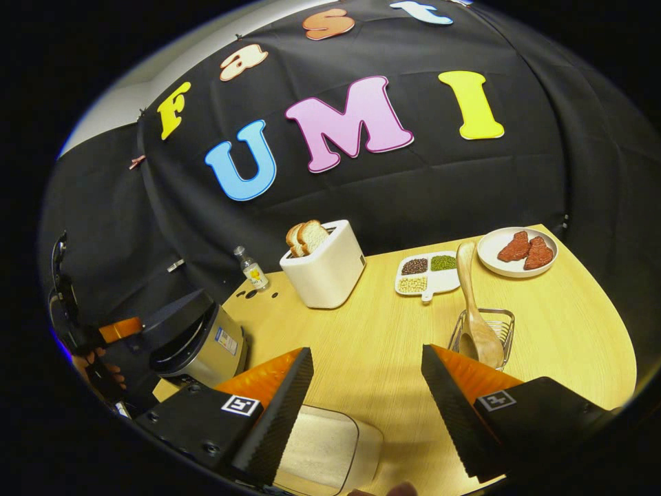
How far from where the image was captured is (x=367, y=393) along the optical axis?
0.848 ft

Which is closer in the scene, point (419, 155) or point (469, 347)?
point (469, 347)

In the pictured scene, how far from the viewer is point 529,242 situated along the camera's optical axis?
364mm

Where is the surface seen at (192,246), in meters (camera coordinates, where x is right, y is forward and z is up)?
(-0.686, 0.937, 0.015)

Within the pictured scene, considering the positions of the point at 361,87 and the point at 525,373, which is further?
the point at 361,87

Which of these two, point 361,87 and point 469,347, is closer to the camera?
point 469,347

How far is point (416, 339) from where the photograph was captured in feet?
1.055

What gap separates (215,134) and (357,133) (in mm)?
570

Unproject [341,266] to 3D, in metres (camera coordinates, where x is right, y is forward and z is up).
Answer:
(0.024, 0.505, -0.049)

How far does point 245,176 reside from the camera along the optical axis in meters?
0.745

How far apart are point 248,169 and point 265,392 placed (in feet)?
2.659

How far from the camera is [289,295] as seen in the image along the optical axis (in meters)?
0.643

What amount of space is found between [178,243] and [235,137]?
2.080ft

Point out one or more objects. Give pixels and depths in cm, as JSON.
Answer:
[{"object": "chopstick holder", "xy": [503, 325], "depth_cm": 20.8}, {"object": "rice cooker", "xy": [194, 341], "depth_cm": 31.4}, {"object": "wooden table", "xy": [390, 344], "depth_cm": 33.5}]

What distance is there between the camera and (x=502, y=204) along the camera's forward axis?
55.9cm

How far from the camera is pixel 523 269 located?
31.9cm

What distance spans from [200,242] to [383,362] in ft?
3.219

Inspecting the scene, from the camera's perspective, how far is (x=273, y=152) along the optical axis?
0.683 meters
